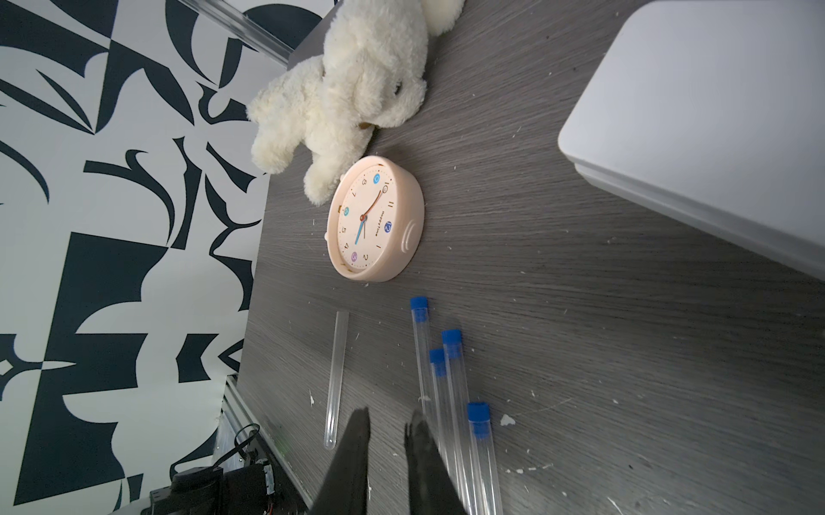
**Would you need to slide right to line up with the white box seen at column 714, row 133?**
yes

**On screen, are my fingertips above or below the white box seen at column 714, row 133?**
The fingertips appear below the white box seen at column 714, row 133 in the shot.

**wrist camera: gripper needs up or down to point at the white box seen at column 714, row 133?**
Move the hand up.

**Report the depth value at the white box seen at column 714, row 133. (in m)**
Looks like 0.11 m.

